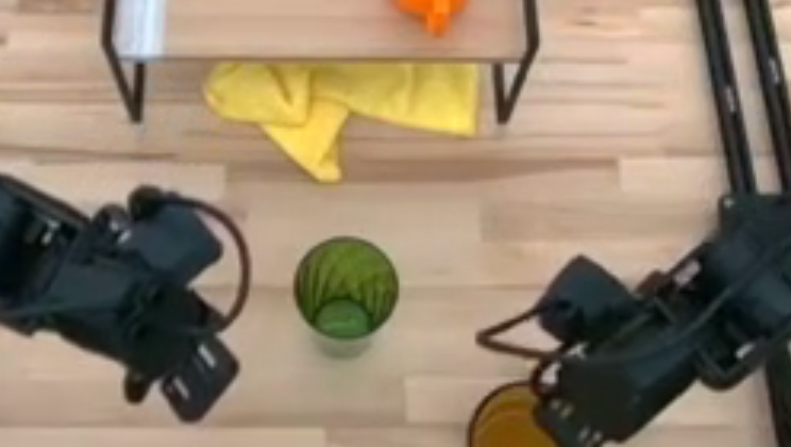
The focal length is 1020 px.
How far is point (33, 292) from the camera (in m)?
0.608
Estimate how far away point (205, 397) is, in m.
0.680
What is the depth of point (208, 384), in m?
0.677
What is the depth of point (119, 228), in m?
0.765
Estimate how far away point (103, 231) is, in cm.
77.1
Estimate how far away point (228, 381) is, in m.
0.685
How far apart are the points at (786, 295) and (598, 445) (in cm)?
19.1
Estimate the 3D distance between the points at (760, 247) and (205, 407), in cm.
37.8
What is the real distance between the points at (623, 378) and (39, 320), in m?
0.373
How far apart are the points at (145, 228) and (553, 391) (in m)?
0.327
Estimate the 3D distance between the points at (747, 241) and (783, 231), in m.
0.023
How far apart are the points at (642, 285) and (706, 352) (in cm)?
17.0
